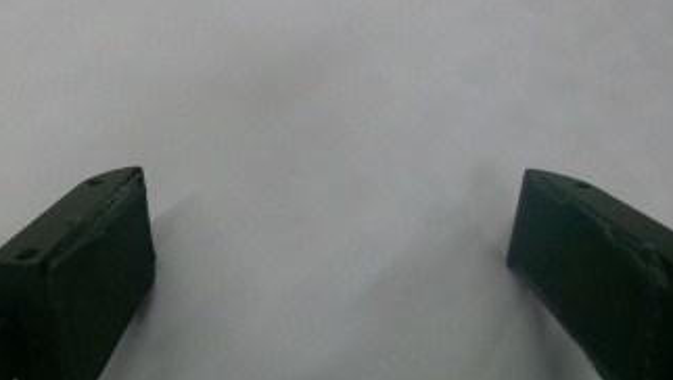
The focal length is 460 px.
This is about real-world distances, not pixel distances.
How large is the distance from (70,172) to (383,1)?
0.101 m

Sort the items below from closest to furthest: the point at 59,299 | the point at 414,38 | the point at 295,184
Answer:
the point at 59,299
the point at 295,184
the point at 414,38

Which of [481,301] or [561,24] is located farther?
[561,24]

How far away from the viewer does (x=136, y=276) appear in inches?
3.28

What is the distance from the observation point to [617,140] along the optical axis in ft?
0.408

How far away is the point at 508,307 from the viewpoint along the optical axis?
102 millimetres

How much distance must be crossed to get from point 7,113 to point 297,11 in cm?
8.4

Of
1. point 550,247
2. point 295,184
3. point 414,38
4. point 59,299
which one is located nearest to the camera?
point 59,299

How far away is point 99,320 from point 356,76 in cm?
8.9

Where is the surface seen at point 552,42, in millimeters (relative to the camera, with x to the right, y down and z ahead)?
(63, -43, 138)

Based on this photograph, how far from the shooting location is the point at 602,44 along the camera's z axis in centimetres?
13.9

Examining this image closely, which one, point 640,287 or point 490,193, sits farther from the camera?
point 490,193

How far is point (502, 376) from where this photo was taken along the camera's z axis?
95 millimetres

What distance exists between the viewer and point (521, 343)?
0.324ft

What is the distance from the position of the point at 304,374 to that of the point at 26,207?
75mm

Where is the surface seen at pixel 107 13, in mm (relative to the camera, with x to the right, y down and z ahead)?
(-67, -52, 128)

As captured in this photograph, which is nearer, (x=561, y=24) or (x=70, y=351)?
(x=70, y=351)

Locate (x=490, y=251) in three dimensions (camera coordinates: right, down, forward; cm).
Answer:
(3.5, 1.4, 10.7)

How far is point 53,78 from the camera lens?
0.117 meters

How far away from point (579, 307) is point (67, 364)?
0.080 m

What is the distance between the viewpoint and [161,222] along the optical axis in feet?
0.337

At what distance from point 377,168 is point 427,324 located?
0.039 m

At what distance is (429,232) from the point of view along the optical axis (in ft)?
0.355
